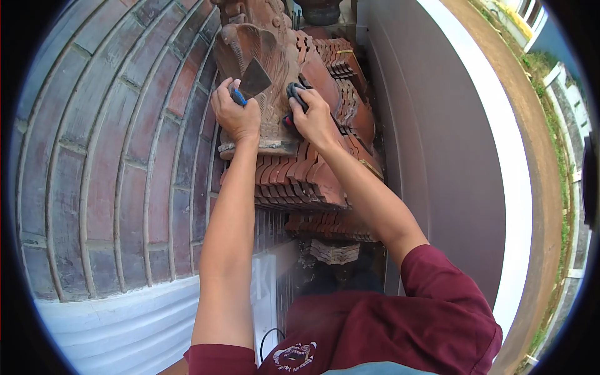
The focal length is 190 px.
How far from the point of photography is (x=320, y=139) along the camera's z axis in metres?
0.347

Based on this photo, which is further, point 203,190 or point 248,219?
point 203,190

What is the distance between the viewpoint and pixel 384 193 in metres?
0.325

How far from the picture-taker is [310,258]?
1.321 metres

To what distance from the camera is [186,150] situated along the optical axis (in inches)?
13.98

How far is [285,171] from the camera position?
1.543ft

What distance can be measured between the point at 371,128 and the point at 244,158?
0.924 m

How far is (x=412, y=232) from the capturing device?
0.285 m

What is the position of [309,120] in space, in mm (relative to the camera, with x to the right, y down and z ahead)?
(11, -112, 346)

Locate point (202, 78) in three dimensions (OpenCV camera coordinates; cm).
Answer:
(-24.9, -25.2, 37.7)

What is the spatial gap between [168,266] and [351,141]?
0.755 m

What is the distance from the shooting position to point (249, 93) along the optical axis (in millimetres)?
271

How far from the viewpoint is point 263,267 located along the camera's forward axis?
649mm

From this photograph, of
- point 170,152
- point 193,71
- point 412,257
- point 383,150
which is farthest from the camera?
point 383,150

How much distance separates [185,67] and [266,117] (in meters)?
0.230

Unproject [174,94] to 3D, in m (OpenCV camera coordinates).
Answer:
(-0.262, -0.176, 0.299)

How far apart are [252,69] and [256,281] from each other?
0.638 m

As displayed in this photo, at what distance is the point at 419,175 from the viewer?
27.98 inches

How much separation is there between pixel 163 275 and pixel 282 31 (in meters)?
0.596

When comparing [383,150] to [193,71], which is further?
[383,150]

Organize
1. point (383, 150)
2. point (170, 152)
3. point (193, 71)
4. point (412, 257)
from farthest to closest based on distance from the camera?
point (383, 150), point (193, 71), point (170, 152), point (412, 257)

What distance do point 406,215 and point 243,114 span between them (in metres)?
0.336

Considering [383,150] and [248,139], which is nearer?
[248,139]
